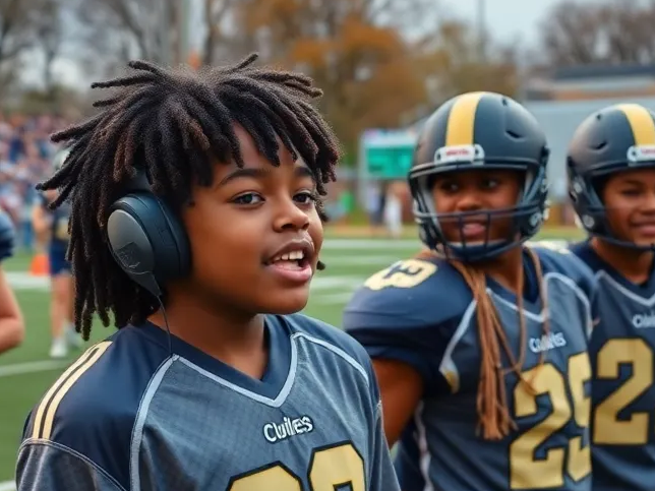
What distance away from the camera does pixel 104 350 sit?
198 centimetres

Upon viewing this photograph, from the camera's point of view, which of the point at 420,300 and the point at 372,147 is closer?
the point at 420,300

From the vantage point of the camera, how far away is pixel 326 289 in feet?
60.5

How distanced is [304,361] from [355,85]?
162ft

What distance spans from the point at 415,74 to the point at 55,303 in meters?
40.5

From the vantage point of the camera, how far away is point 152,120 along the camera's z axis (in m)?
2.01

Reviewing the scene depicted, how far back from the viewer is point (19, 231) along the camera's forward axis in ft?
97.1

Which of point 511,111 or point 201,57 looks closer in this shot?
point 511,111

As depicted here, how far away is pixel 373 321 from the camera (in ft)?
9.65

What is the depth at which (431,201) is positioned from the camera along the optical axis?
3.24 meters

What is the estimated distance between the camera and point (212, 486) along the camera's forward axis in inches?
74.1

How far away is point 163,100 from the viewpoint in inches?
80.2

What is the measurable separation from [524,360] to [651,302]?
777 mm

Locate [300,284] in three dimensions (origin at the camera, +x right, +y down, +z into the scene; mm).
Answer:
(-45, 64, 1956)

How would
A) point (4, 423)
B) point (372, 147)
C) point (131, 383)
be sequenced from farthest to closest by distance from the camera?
1. point (372, 147)
2. point (4, 423)
3. point (131, 383)

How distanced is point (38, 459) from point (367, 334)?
1.26 m

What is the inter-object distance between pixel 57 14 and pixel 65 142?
5284cm

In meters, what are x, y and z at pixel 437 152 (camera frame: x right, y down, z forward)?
(0.30, -0.25, 3.22)

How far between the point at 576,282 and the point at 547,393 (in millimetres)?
428

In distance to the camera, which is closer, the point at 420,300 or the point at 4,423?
the point at 420,300

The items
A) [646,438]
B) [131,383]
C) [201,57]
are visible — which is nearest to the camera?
[131,383]

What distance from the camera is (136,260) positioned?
1.93m

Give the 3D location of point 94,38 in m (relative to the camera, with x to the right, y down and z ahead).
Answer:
(-10.92, -9.70, 55.59)
